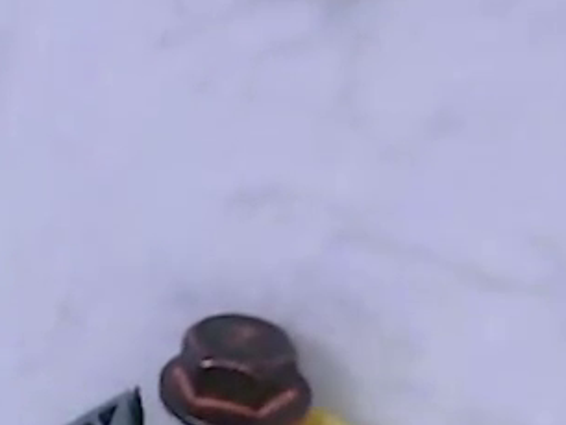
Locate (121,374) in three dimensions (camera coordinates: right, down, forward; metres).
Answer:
(-0.023, 0.023, 0.117)

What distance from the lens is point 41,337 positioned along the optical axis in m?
0.119

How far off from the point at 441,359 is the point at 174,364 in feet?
0.110

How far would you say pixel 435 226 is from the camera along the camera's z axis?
0.103 metres

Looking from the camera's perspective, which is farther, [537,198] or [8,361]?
[8,361]

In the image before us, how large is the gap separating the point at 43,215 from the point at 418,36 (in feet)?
0.179

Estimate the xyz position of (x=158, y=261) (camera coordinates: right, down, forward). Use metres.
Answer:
(-0.017, 0.007, 0.112)

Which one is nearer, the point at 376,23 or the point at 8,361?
the point at 376,23

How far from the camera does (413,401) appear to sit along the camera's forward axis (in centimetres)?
10.8

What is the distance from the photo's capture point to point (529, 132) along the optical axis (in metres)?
0.099

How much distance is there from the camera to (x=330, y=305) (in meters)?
0.108

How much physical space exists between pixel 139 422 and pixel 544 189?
60 mm

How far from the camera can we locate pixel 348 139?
10.3cm

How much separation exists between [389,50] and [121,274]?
4.6cm

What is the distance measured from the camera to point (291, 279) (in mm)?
108

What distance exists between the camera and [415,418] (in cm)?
10.9

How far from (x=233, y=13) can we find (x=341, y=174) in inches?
0.91

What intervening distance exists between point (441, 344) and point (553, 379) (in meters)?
0.014

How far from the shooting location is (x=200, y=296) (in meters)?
0.112

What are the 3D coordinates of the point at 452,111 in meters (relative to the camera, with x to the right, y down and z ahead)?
(0.019, -0.011, 0.100)
